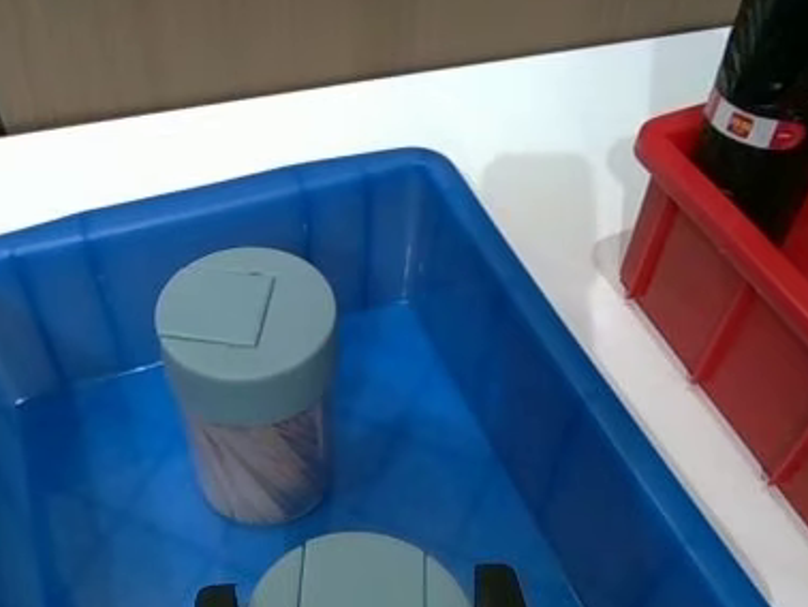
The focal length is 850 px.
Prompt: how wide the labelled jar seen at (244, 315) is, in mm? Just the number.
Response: 40

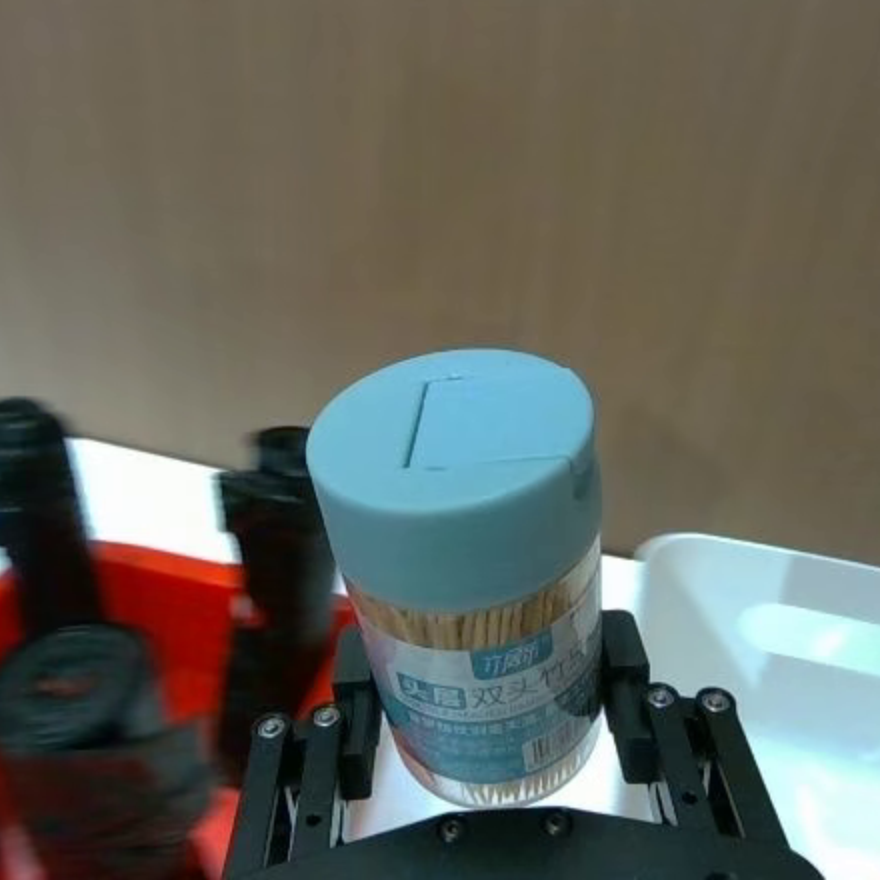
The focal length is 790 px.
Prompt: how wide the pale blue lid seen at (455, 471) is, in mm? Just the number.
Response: 41

